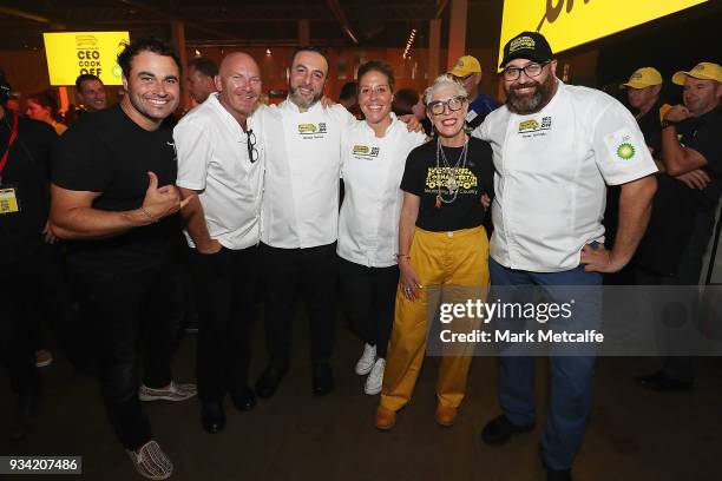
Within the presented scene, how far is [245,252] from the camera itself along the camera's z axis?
240cm

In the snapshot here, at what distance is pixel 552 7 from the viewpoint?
419 centimetres

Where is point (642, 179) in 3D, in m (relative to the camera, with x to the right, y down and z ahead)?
(1.16, -0.25, 1.78)

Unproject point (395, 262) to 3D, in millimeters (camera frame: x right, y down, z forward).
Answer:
(209, 131, 2605)

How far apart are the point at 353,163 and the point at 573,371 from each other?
5.00 ft

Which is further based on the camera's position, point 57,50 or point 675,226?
point 57,50

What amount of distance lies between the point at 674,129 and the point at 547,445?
6.61 feet

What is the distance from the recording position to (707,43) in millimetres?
4047

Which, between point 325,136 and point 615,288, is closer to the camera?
point 325,136

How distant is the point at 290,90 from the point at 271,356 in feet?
5.36

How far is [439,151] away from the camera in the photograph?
2.18 metres

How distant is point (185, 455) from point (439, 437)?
4.46 feet

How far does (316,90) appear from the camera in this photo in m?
2.45

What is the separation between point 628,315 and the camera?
140 inches

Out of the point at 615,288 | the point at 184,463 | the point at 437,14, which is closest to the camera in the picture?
the point at 184,463

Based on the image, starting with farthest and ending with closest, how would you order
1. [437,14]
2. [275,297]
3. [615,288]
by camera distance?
[437,14] → [615,288] → [275,297]

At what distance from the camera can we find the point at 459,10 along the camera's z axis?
10633 millimetres

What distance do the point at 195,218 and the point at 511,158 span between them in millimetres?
1530

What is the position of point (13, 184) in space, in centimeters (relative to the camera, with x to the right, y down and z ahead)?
(-188, -30, 235)

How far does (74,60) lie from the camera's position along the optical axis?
359 inches

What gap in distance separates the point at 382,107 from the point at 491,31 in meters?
16.0

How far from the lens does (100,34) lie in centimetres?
898

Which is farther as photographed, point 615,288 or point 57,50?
point 57,50
